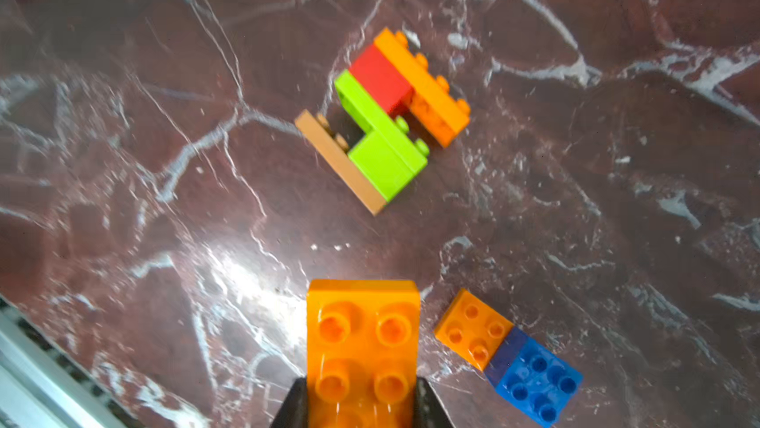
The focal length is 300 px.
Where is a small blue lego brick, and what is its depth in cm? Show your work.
Position in the image: (535, 380)
Endpoints: (513, 404), (550, 352)
Apparent size = sqrt((550 - 513)**2 + (404 - 352)**2) = 64 px
True size ~ 3.1 cm
Distance = focal length * true size / apparent size = 300 * 3.1 / 64 = 14.5 cm
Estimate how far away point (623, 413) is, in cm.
17.5
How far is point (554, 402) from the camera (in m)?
0.149
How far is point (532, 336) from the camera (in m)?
0.180
